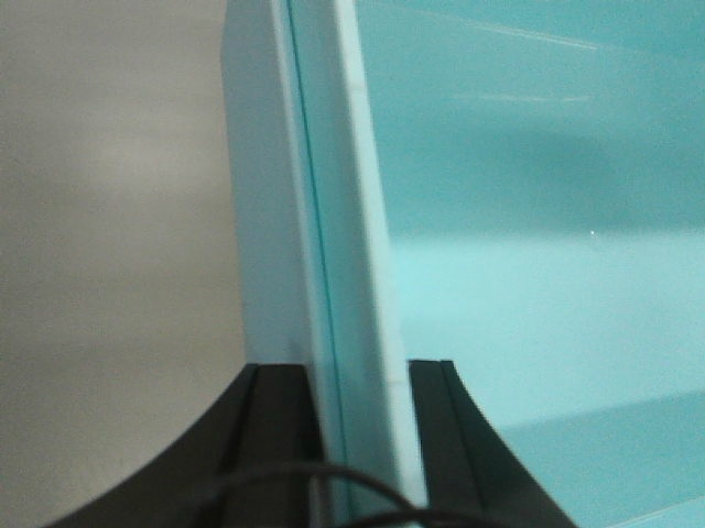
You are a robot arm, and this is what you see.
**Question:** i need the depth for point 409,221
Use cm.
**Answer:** 22.5 cm

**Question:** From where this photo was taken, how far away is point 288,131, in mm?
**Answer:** 120 mm

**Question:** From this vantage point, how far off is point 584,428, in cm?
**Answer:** 22.2 cm

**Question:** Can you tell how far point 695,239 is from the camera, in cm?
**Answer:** 25.6 cm

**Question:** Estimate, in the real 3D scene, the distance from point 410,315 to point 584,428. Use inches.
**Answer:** 3.3 in

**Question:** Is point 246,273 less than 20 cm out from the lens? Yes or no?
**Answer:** no

